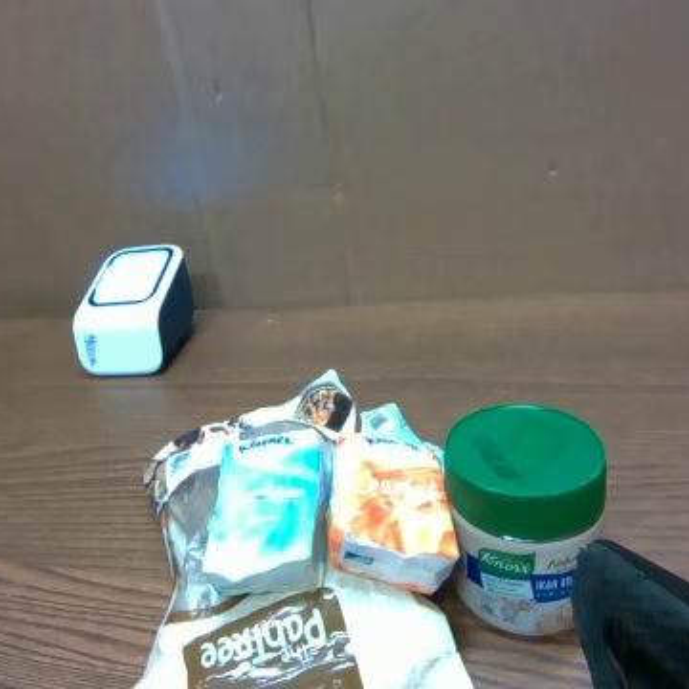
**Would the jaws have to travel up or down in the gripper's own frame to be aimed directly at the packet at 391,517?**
Go down.

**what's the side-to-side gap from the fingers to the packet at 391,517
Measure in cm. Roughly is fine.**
Just about 5 centimetres to the right.

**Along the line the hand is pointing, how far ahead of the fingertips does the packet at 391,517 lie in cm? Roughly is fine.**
14 centimetres in the pointing direction.

